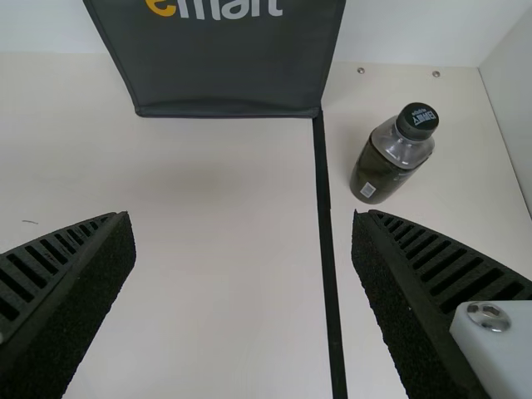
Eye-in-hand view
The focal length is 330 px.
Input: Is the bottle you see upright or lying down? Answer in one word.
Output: Upright
Input: How much distance separates the camera from the bottle located at 392,155 in inches?
Output: 14.5 in
Input: Edge to edge, how wide is the bottle located at 392,155 in inches?
Output: 2.7 in
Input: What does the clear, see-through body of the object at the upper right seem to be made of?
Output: Clear plastic
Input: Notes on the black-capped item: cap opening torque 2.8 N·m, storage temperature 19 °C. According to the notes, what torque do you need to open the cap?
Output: The cap's opening torque is 2.8 N·m.
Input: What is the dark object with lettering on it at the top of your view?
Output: It looks like a dark grey bag or fabric container with the word "emart" on it.
